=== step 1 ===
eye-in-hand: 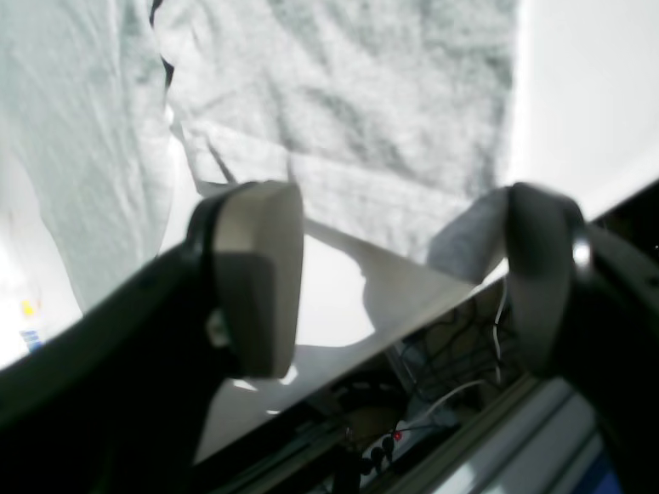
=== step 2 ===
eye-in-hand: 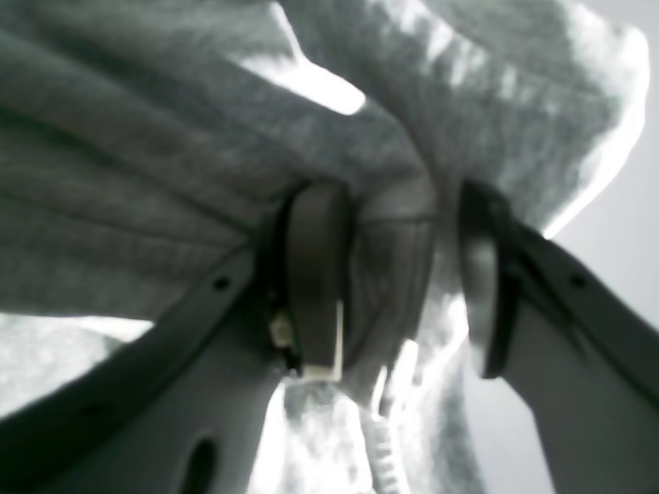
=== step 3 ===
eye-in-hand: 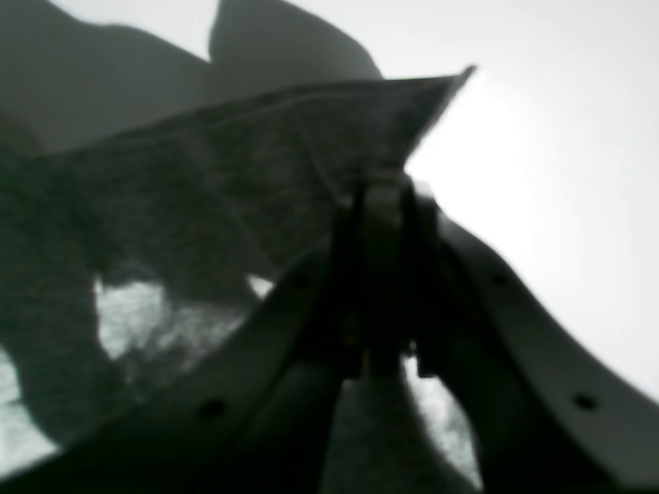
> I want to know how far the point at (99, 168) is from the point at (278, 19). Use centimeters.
~7.9 centimetres
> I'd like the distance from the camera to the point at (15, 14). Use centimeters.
~17.0 centimetres
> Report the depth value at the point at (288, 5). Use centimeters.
~16.6 centimetres
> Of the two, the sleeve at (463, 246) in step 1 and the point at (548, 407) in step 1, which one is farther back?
The point at (548, 407) in step 1
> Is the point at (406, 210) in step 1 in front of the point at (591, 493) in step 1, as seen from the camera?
Yes
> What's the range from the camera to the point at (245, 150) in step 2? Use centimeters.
~11.9 centimetres
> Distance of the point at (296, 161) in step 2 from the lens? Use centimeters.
~11.9 centimetres
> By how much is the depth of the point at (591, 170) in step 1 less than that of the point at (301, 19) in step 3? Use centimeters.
6.5 centimetres
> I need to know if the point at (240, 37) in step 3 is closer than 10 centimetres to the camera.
No
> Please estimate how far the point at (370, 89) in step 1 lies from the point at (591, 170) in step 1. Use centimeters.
~7.4 centimetres
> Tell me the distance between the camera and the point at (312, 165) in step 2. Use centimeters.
~11.9 centimetres
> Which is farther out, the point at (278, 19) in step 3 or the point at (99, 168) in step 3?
The point at (278, 19) in step 3
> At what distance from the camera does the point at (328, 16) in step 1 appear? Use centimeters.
~15.4 centimetres
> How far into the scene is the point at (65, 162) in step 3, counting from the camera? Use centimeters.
~13.7 centimetres
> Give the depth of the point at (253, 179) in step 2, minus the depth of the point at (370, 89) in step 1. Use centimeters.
-2.7 centimetres
